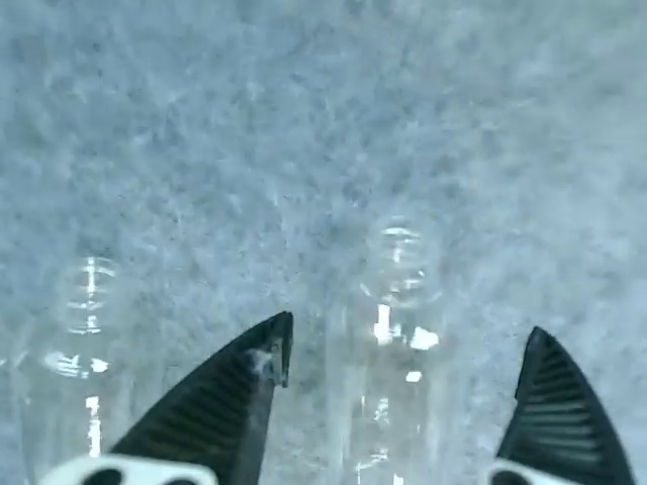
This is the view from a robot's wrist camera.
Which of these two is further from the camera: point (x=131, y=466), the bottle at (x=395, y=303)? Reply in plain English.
Between the bottle at (x=395, y=303) and point (x=131, y=466), the one that lies farther from the camera is the bottle at (x=395, y=303).
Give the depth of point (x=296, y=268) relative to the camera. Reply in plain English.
Point (x=296, y=268) appears at a camera distance of 14.7 centimetres.
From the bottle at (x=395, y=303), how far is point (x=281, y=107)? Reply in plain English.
The direct distance between the bottle at (x=395, y=303) and point (x=281, y=107) works out to 7.1 centimetres.
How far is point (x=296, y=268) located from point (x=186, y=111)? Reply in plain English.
Taking depth into account, point (x=296, y=268) and point (x=186, y=111) are 5.7 centimetres apart.
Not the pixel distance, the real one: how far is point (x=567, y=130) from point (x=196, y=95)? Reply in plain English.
The distance from point (x=567, y=130) to point (x=196, y=95) is 10.3 centimetres.
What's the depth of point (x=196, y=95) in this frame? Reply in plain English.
Point (x=196, y=95) lies at roughly 12.6 centimetres from the camera.
